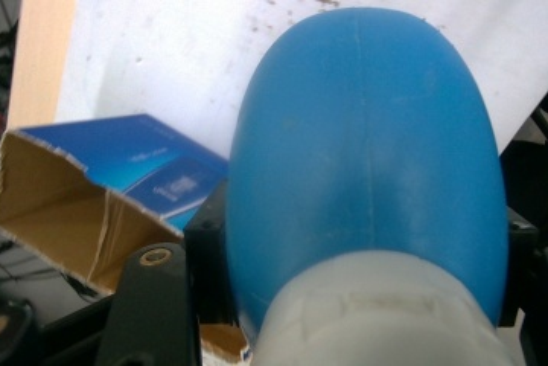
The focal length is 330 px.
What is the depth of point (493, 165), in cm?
7.0
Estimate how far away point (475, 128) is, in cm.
6.9
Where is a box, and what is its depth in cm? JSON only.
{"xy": [104, 182], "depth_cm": 25.9}
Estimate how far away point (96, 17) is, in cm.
38.2
